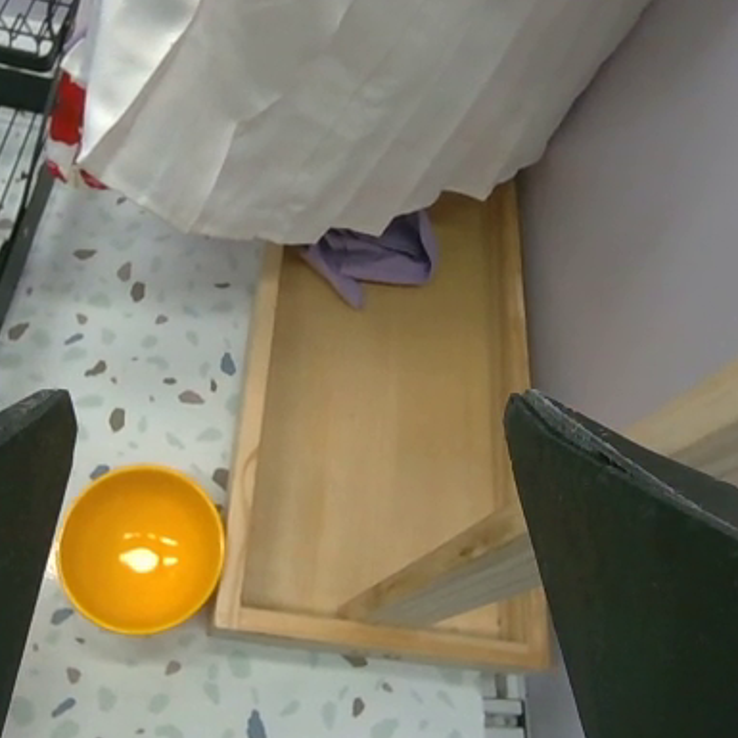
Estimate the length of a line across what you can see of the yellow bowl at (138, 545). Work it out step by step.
True size ≈ 10.9 cm
Edges: (139, 466), (139, 633)
Apparent size = 633 − 466 = 167 px
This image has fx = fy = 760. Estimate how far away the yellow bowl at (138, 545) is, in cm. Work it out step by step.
Depth = focal length × true size ÷ apparent size = 760 × 10.9 ÷ 167 = 49.6 cm
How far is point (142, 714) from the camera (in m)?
0.505
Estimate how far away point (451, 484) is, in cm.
62.3
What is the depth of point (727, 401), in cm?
18.4
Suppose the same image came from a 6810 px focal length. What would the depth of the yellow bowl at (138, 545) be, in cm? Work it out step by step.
Depth = focal length × true size ÷ apparent size = 6810 × 10.9 ÷ 167 = 444.5 cm
